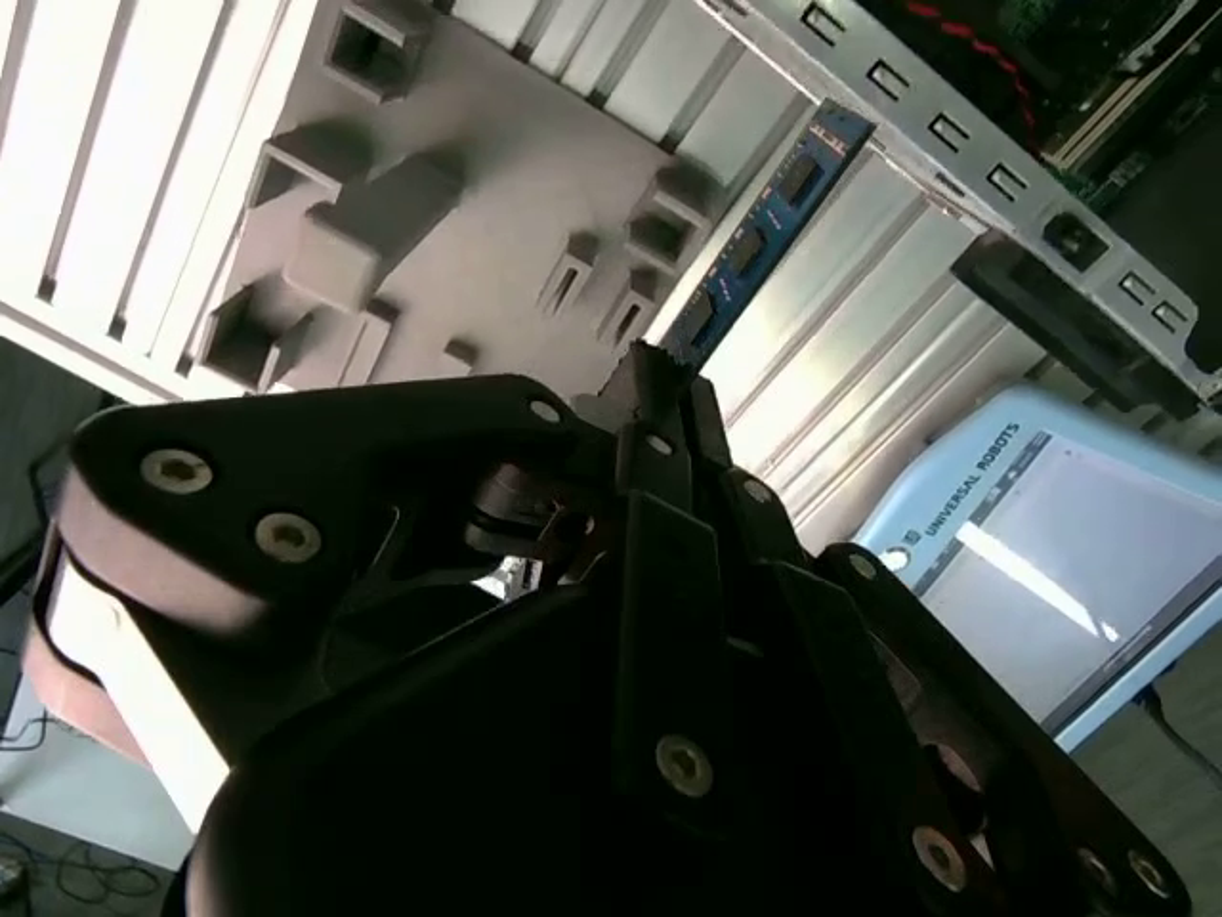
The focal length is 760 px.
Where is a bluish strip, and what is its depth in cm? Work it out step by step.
Position in the image: (768, 228)
Edge pixels: (678, 354), (850, 113)
Size in pixels = √((850 − 678)² + (354 − 113)²) = 296 px
Actual size ≈ 5.8 cm
Distance = focal length × actual size / size in pixels = 760 × 5.8 / 296 = 14.9 cm
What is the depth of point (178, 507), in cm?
7.2
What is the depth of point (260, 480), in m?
0.080
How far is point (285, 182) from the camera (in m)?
0.363
